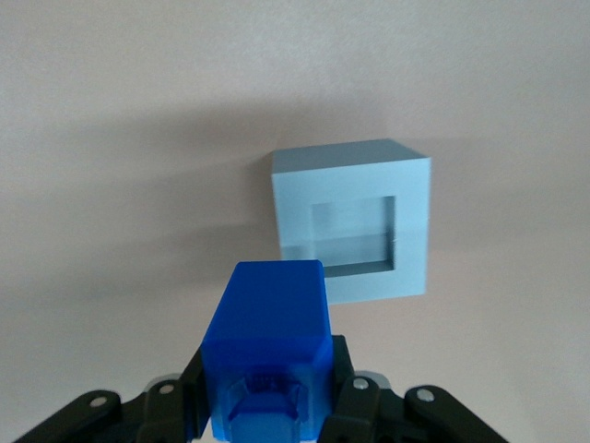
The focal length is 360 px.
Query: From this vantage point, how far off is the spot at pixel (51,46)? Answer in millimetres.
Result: around 239 mm
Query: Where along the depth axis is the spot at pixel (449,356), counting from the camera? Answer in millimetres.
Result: around 355 mm
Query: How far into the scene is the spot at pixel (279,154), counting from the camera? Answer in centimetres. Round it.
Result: around 25 cm
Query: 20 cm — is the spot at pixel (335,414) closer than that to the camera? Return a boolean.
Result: true
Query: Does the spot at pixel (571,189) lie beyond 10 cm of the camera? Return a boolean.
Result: true
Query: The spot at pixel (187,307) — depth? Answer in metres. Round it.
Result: around 0.32 m
